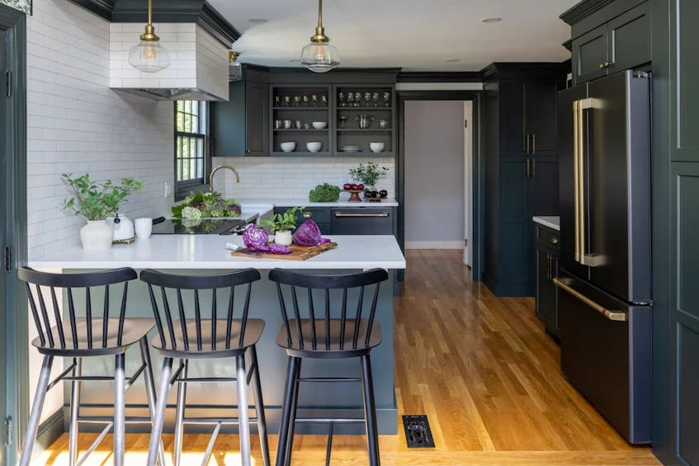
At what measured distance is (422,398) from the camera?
3797 millimetres

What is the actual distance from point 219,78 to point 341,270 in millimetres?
2133

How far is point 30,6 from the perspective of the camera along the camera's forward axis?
9.83 feet

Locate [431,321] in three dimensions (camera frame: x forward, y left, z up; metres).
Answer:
(5.74, -0.70, -0.75)

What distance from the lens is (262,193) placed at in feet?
24.9

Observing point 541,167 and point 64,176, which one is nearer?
point 64,176

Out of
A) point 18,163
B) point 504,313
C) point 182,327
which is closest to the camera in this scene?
point 182,327

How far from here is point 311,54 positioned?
3188 mm

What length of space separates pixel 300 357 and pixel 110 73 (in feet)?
7.71

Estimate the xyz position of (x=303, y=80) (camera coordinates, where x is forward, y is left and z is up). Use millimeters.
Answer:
(7061, 479, 1584)

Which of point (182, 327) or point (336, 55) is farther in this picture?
point (336, 55)

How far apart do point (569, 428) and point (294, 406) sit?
1.48 metres

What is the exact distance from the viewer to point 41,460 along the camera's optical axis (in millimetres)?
3044

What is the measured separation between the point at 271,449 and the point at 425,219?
7452 millimetres

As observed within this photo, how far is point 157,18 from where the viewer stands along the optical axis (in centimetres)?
406

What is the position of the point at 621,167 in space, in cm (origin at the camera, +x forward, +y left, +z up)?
(302, -122, 29)

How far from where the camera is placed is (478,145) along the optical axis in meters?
7.44

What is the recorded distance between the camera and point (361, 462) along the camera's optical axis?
2979mm

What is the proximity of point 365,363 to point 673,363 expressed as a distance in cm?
130

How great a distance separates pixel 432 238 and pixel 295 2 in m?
6.61

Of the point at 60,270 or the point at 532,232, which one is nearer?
the point at 60,270

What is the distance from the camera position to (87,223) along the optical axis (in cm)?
364

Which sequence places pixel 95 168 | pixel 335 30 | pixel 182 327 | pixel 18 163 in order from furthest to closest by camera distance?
pixel 335 30 > pixel 95 168 > pixel 18 163 > pixel 182 327
